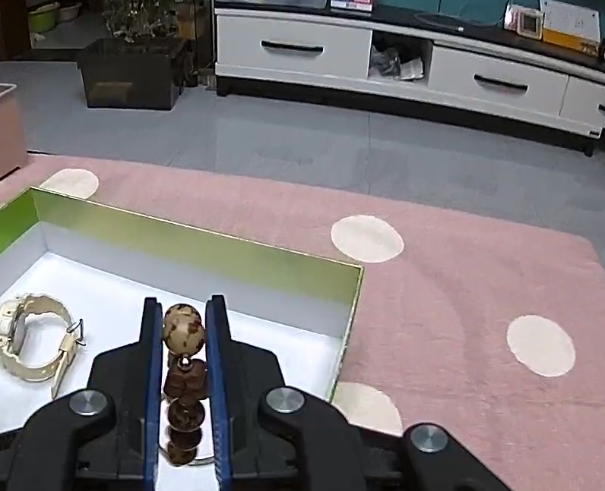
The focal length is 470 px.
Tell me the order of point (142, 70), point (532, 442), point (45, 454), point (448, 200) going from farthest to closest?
point (142, 70)
point (448, 200)
point (532, 442)
point (45, 454)

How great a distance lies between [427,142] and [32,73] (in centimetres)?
193.7

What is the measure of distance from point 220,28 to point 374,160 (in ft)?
2.532

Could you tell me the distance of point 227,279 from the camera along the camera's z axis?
1.120ft

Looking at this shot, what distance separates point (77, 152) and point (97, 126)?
201mm

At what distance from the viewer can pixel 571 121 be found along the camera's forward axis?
168.4 cm

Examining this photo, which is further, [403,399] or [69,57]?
[69,57]

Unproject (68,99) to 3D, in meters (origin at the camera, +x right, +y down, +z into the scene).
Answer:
(-0.983, -0.623, 1.740)

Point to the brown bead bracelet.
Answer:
(184,330)

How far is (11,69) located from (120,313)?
2433mm

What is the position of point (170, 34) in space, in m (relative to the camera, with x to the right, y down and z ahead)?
(-0.527, -0.887, 1.764)

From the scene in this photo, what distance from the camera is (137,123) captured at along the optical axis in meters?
1.587

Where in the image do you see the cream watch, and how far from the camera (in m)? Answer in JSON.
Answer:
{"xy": [34, 338], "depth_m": 0.306}

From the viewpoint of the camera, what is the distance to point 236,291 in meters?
0.346

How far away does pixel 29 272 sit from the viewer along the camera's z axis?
356 millimetres

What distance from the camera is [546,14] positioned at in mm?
1681

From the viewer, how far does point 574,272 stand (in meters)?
0.443

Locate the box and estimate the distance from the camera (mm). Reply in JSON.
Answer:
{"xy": [194, 231], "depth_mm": 322}

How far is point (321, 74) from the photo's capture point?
1712mm

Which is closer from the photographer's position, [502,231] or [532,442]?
[532,442]
